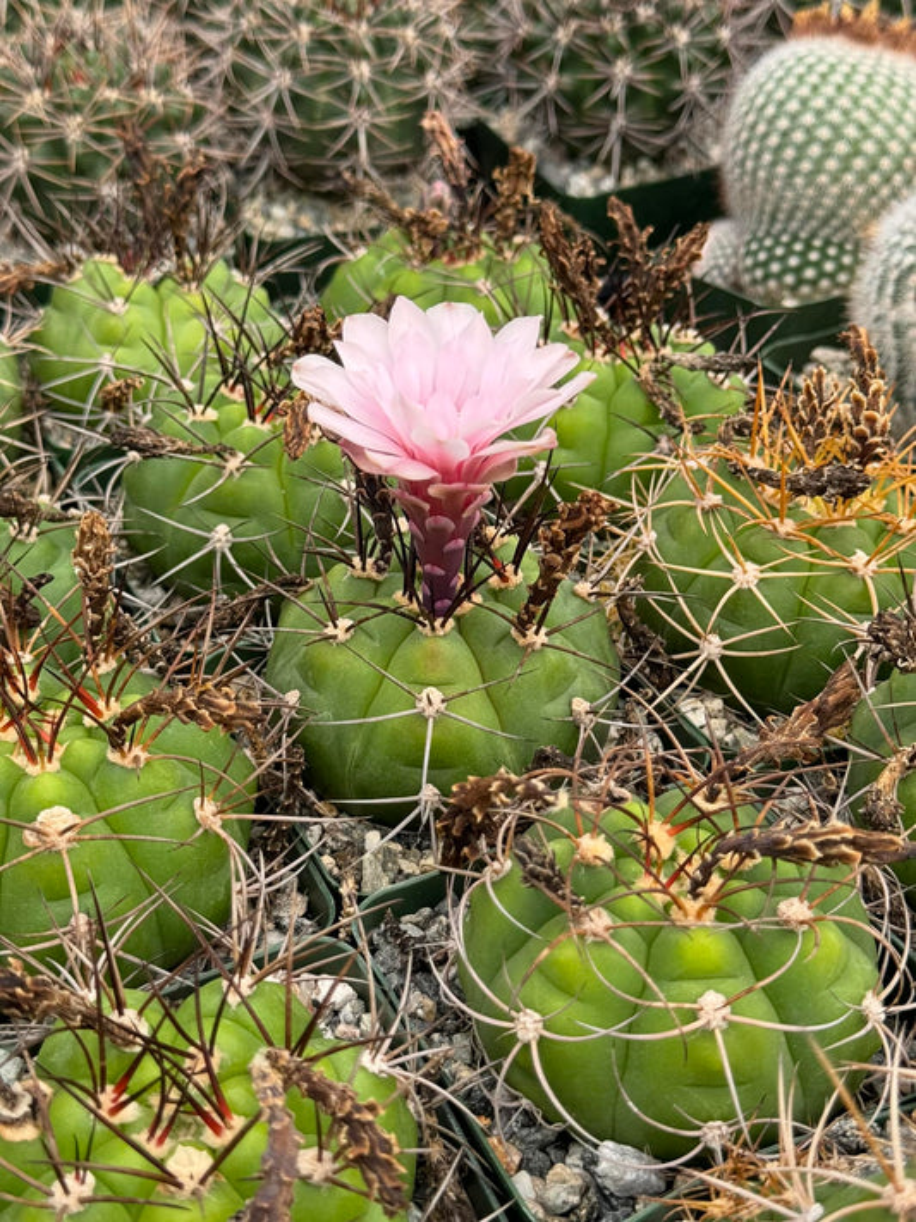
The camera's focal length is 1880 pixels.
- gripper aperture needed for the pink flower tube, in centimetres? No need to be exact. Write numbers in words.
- five centimetres
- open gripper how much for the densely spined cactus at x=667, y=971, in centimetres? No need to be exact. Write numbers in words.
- seven centimetres
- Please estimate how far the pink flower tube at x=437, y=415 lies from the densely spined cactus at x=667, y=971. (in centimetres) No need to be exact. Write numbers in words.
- ten centimetres
